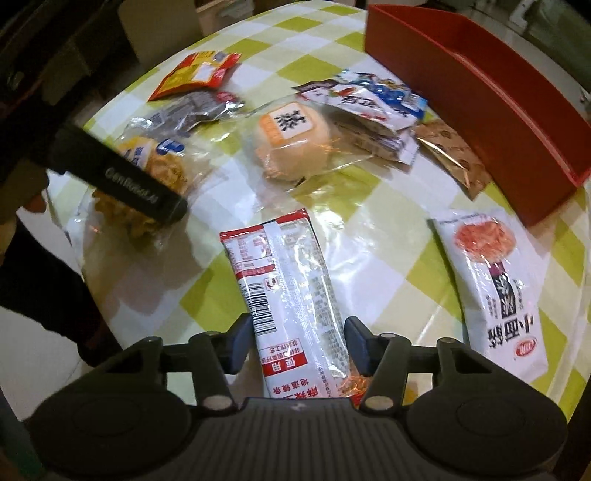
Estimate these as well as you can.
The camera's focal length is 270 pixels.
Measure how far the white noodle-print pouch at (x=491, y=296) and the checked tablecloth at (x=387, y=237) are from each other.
82 mm.
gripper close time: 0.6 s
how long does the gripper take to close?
0.6 s
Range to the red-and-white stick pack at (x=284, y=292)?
147 mm.
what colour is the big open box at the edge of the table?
red
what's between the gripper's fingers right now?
a red and white snack packet
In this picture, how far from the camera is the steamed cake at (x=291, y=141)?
167 mm.
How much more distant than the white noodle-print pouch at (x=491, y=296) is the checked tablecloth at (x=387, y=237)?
41 mm.
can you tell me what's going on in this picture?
a black gripper is reaching for one of several packaged snacks spread out on a table with a checked cloth, with an open box nearby and another black gripper coming in from the left.
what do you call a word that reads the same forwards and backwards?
a palindrome
